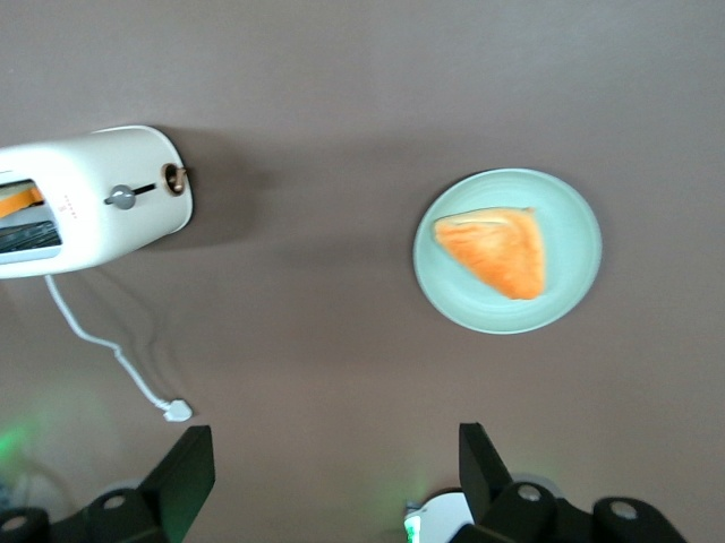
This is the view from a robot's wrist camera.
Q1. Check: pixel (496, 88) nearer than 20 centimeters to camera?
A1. Nope

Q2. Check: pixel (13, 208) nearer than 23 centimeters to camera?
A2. Nope

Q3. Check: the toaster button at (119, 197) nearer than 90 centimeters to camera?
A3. Yep

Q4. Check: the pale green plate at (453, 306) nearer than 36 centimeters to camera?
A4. Nope

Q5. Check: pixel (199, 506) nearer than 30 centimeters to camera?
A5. Yep

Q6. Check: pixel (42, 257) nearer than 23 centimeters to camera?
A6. Nope

